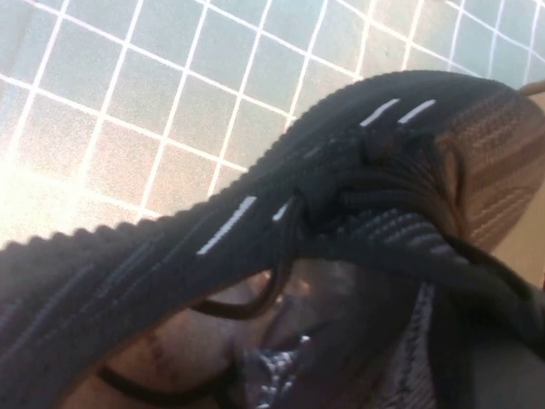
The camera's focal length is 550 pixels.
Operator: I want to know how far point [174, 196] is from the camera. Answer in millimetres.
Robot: About 359 millimeters.
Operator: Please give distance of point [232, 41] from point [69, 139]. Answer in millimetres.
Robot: About 130 millimeters.
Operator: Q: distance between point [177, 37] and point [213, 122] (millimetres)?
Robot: About 60 millimeters.
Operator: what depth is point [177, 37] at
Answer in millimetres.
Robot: About 368 millimeters.
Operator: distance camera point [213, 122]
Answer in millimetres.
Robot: About 374 millimeters.
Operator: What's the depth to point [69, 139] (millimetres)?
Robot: About 335 millimeters.
